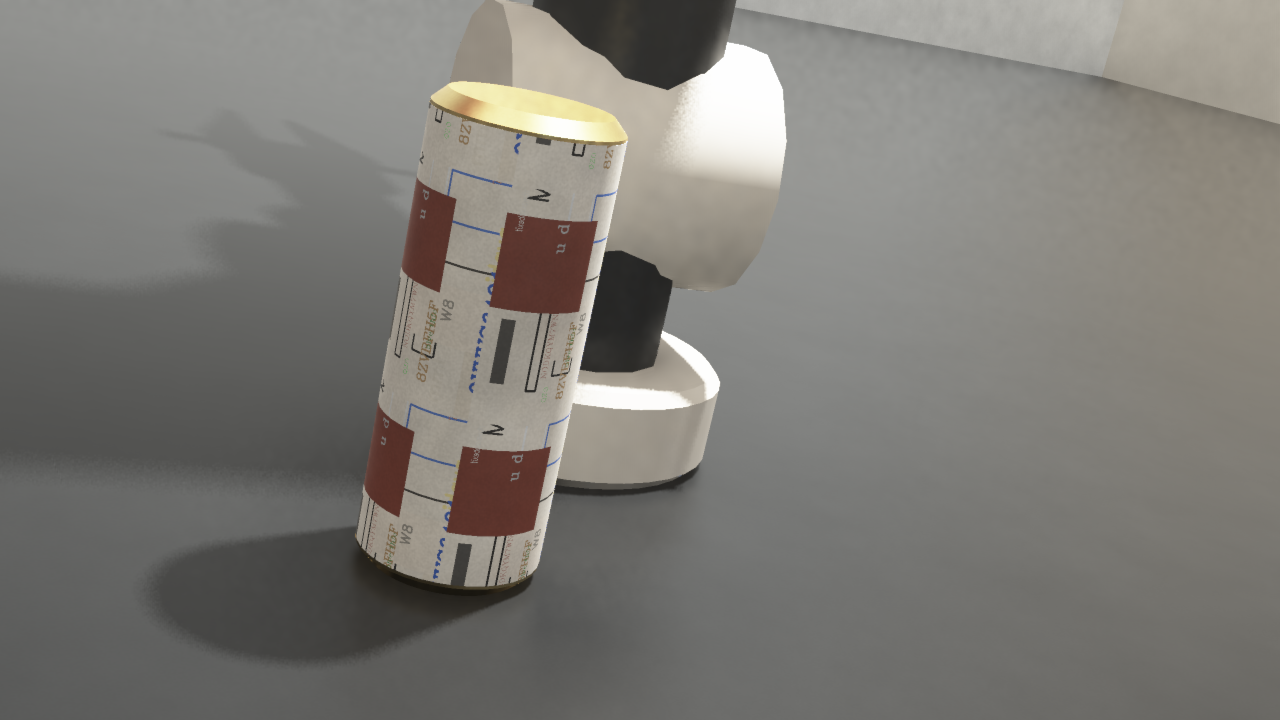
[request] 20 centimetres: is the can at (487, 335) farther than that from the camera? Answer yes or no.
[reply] yes
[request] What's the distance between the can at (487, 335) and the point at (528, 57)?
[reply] 13 centimetres
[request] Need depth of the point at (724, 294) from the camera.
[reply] 83 centimetres
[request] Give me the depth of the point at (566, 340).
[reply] 40 centimetres
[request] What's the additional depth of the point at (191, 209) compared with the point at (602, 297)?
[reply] 25 centimetres
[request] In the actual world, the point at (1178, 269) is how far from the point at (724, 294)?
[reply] 60 centimetres
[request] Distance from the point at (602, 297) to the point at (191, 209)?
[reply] 33 centimetres
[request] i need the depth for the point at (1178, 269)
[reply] 127 centimetres
